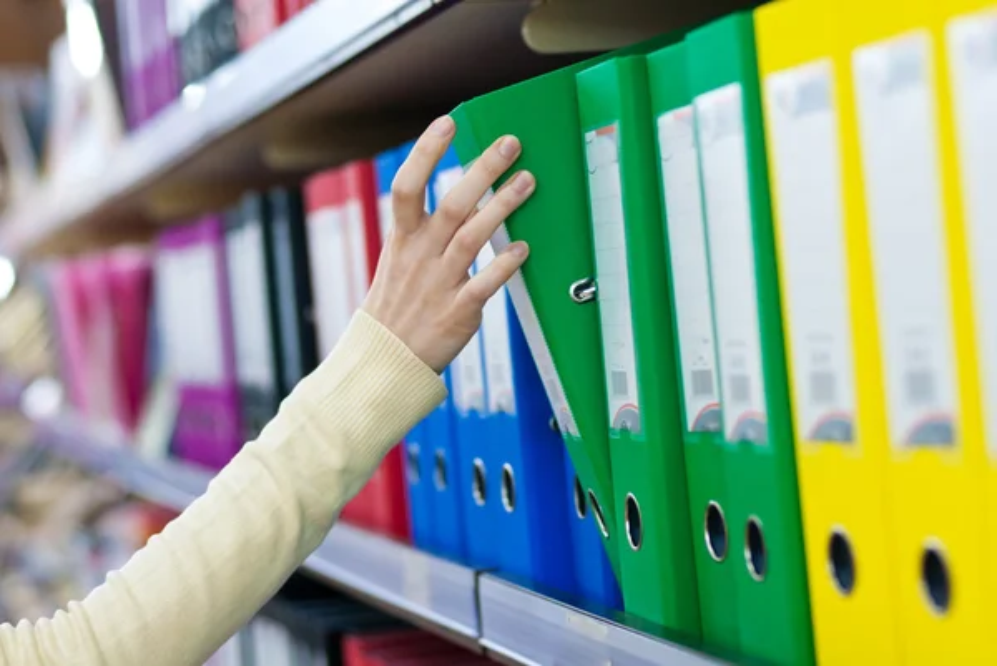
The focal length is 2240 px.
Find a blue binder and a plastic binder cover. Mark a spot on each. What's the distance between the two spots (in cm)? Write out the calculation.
Blue binder: pixel (471, 426), depth ≈ 162.3 cm
Plastic binder cover: pixel (693, 347), depth ≈ 129.5 cm
Difference across the image ≈ 14.5 cm
Depth difference = 162.3 − 129.5 = 32.8 cm
Total distance = √(difference across the image² + depth difference²) = √(14.5² + 32.8²) = 35.9 cm
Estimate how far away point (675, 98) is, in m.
1.297
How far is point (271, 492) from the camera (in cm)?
149.7
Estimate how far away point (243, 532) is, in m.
1.497
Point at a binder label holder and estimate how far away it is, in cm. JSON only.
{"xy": [906, 238], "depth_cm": 112.2}
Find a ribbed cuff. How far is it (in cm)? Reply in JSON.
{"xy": [373, 387], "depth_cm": 148.4}
